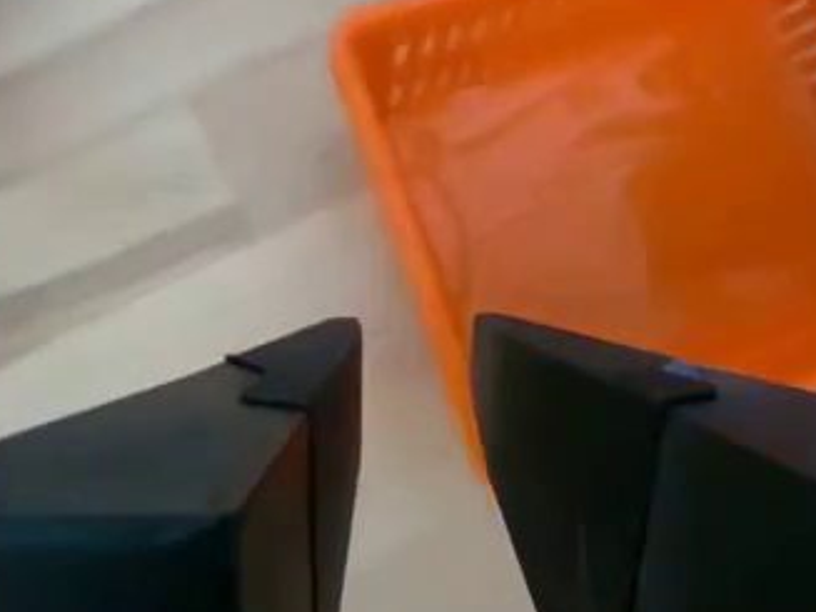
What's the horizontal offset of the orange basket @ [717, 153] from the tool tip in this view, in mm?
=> 107 millimeters to the right
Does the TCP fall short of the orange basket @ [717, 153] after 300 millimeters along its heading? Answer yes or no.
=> No
